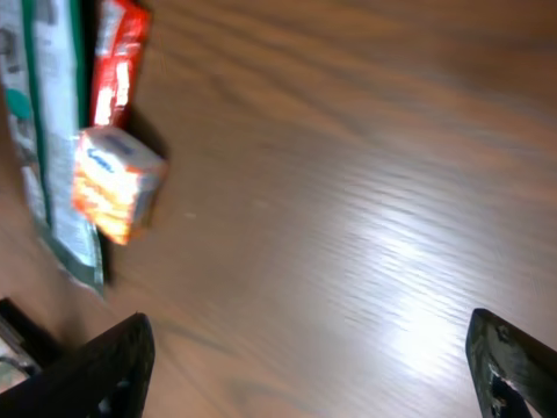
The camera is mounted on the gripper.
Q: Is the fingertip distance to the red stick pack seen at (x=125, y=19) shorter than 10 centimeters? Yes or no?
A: No
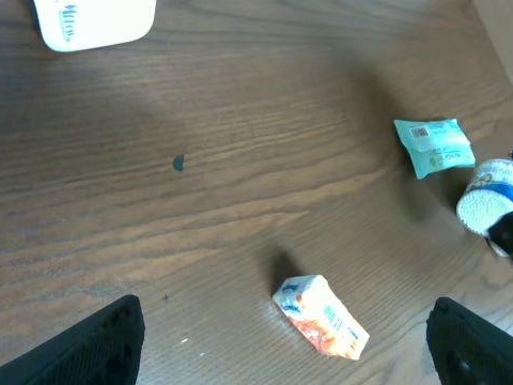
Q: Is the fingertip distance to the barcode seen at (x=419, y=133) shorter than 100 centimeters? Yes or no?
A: Yes
